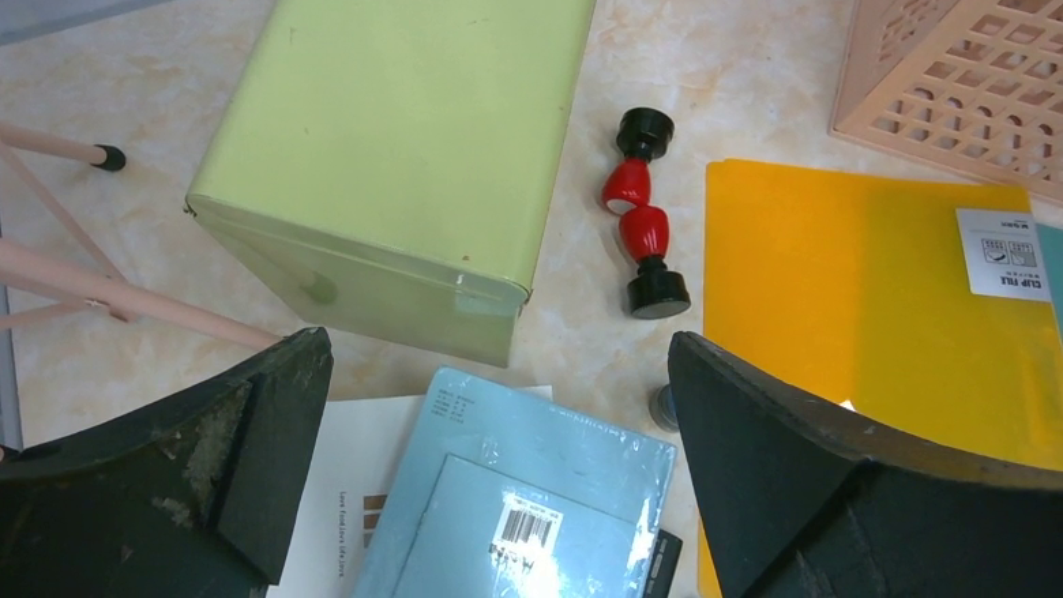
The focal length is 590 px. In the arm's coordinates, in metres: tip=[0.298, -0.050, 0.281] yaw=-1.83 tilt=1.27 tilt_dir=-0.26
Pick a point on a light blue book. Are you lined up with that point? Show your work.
Light blue book: pixel (522, 512)
Where the gripper would land if lowered straight down: (499, 445)
Gap right in the image ≈ 0.013 m
Gap up in the image ≈ -0.036 m
Image right, in the arm's axes = (cos(yaw), sin(yaw)) = (cos(-1.83), sin(-1.83)) = (-0.256, -0.967)
Image up, in the arm's axes = (-sin(yaw), cos(yaw)) = (0.967, -0.256)
Move = gap right * image right + gap up * image up = 0.013 * (-0.256, -0.967) + (-0.036) * (0.967, -0.256) = (-0.038, -0.003) m
Goal = tip + move = (0.298, -0.050) + (-0.038, -0.003) = (0.260, -0.053) m
Distance to move = sqrt((-0.038)^2 + (-0.003)^2) = 0.038 m
Lined up (within 0.02 m)? 0.038 >= 0.02, so no
